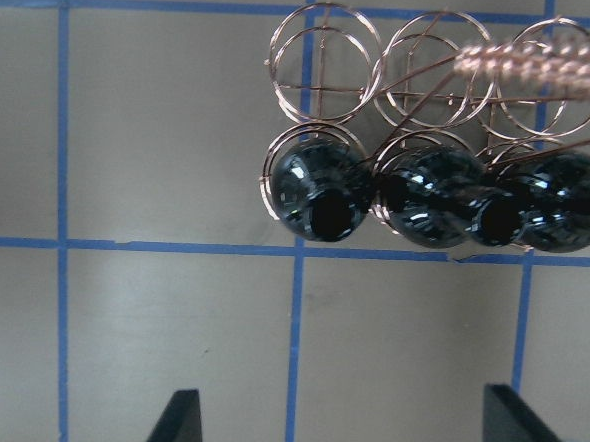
### Estimate depth: the spot at pixel [195, 32]. Roughly is fine.
~18 inches.

### How far is it from the spot at pixel [21, 160] over to the spot at pixel [195, 32]? Roughly is fine.
~9 inches.

### i need the depth for the spot at pixel [362, 86]
Roughly is fine.
~18 inches.

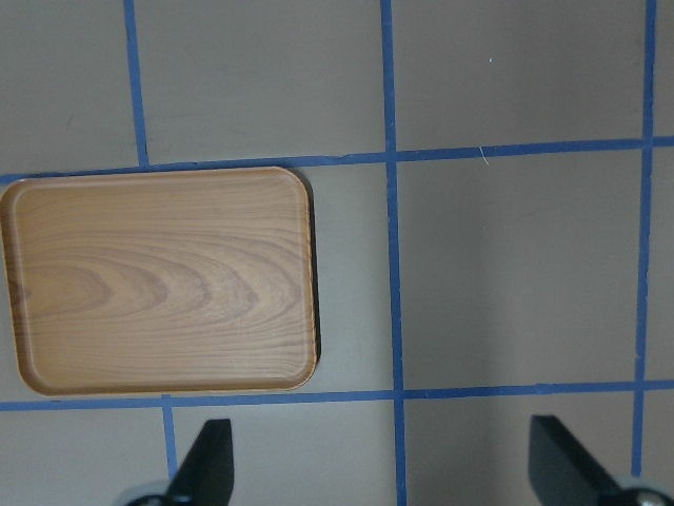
### Estimate depth: the spot at pixel [379, 417]. Roughly is fine.
~20 inches.

### How far is it from the spot at pixel [491, 278] over to the spot at pixel [347, 231]? Roughly is fine.
~6 inches.

### i need the depth for the spot at pixel [585, 58]
Roughly is fine.
~18 inches.

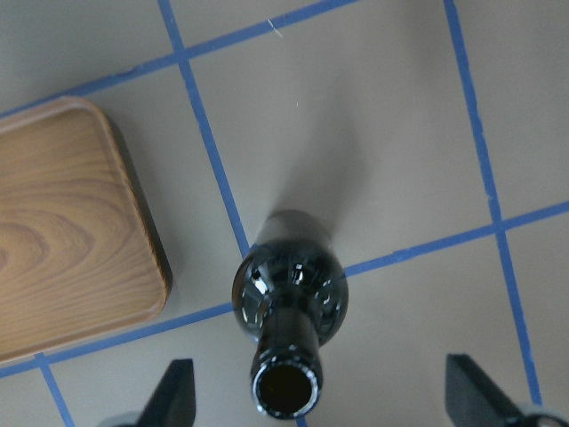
### Estimate depth: the spot at pixel [155, 168]. Roughly is fine.
~16 inches.

### How far is it from the spot at pixel [252, 326] over to the spot at pixel [406, 214]? Roughly is fine.
~9 inches.

### i need the depth for the spot at pixel [445, 35]
Roughly is fine.
~15 inches.

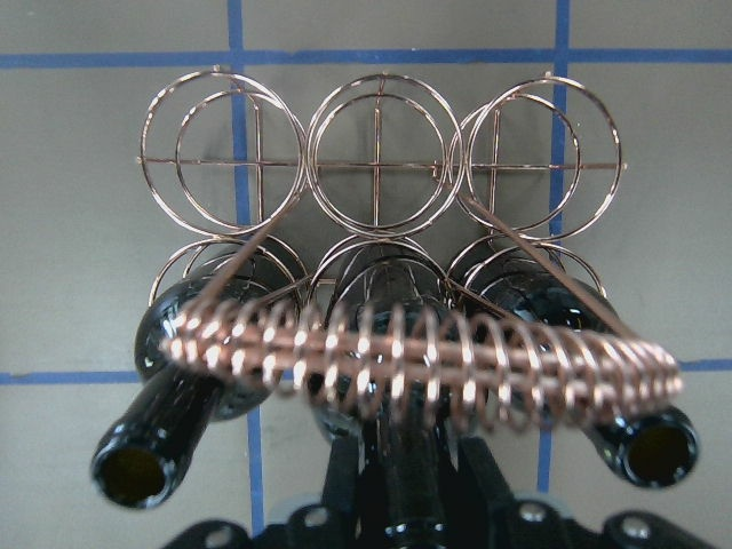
### Estimate depth: the spot at pixel [182, 135]. Roughly is fine.
~15 inches.

### How far is it from the spot at pixel [611, 328] over to the spot at pixel [478, 375]? Roughly is fine.
~6 inches.

### i need the depth for the spot at pixel [611, 328]
Roughly is fine.
~9 inches.

